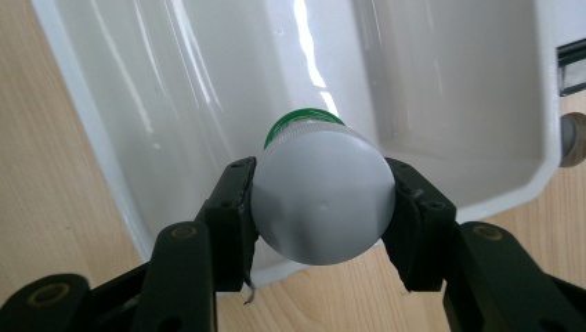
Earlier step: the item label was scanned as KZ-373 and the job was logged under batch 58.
Distance of the spot located at (173, 83) from the lens? (Unit: metres) Round it.
Answer:
Roughly 0.22 m
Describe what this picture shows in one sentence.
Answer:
A black two-fingered gripper holds a round grey-topped container with a green part over a white plastic bin on a light wood-grain surface.
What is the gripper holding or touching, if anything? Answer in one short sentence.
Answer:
The gripper is holding a container with a round, light grey lid and a green part below it.
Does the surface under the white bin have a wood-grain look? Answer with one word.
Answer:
Yes
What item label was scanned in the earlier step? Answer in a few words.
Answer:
Item label KZ-373
